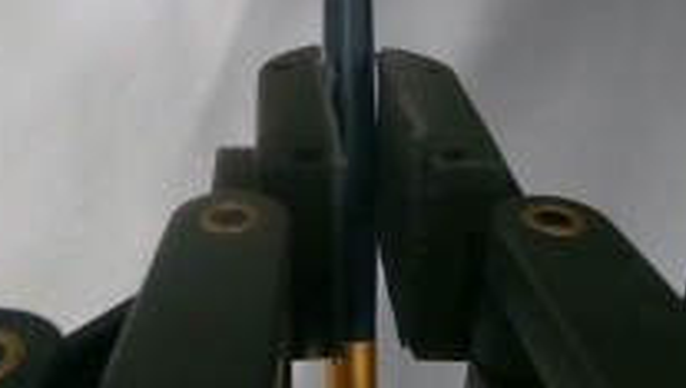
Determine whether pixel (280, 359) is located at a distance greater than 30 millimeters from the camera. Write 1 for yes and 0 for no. 1
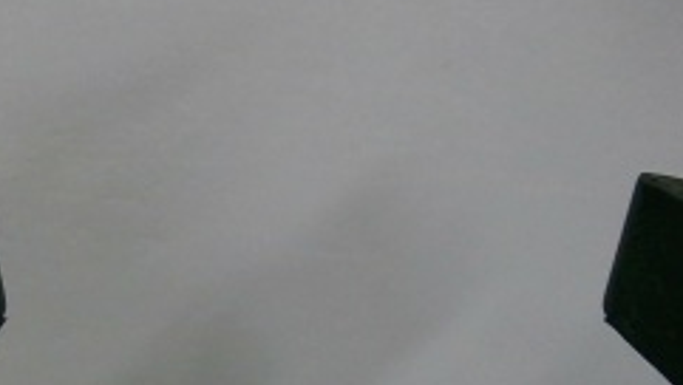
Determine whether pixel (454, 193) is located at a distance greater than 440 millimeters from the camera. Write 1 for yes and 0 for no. 0
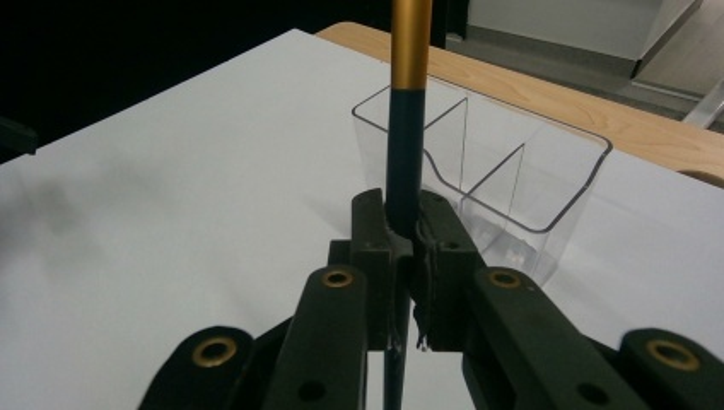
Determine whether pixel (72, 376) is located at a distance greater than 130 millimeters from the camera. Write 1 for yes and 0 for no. 1
